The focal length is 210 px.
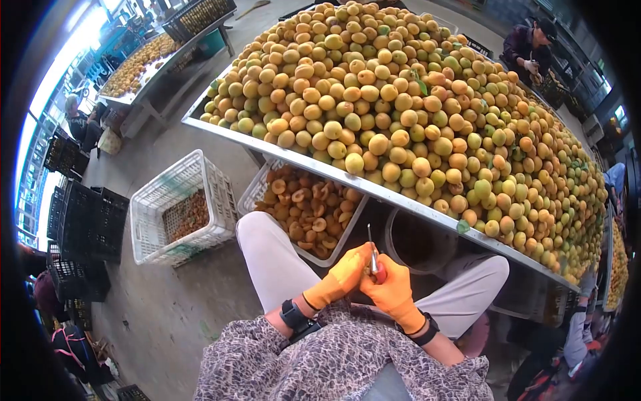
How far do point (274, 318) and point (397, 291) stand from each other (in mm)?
211

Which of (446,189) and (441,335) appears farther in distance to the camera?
(446,189)

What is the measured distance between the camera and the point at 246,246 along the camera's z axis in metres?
0.462

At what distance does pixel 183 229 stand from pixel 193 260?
16.8cm

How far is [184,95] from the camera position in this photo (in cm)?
100.8

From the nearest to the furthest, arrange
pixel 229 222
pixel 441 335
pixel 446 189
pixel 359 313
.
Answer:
pixel 441 335 → pixel 359 313 → pixel 446 189 → pixel 229 222

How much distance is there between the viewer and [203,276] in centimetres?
79.7

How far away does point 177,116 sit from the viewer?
104.8 centimetres

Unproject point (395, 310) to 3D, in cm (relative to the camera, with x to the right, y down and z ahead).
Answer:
(11.0, 18.1, 29.0)

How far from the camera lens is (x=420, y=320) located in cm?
28.0

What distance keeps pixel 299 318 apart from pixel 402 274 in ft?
0.615

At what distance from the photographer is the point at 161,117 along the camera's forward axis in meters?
0.971

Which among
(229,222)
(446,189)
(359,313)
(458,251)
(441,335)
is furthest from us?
(229,222)

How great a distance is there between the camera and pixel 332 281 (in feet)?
1.047

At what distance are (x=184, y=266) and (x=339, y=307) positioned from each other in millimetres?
889

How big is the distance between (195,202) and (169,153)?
1.547 ft

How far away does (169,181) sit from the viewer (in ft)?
2.360

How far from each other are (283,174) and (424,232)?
62.9 cm

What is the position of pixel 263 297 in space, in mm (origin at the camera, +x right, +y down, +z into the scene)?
(-150, 226, 421)

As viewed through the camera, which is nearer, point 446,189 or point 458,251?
point 446,189

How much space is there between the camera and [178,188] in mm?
786

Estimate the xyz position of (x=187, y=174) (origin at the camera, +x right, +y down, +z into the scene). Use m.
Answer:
(-0.627, -0.114, 0.750)

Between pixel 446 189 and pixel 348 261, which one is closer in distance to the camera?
pixel 348 261
